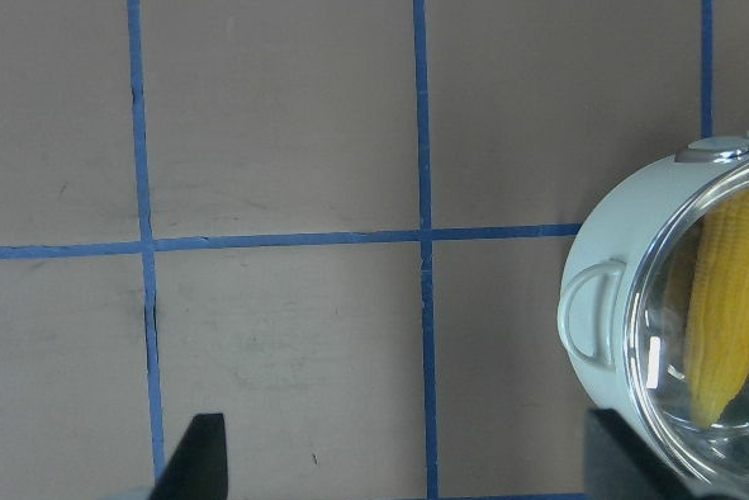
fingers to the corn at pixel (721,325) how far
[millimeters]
368 mm.
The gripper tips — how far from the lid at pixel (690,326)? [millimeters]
375 mm.
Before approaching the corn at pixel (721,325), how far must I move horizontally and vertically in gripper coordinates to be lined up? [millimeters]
Right 255 mm, down 52 mm.
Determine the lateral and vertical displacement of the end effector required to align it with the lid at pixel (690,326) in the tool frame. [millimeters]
Right 243 mm, down 58 mm.
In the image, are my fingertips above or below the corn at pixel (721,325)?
Below.
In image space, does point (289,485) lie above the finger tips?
No.
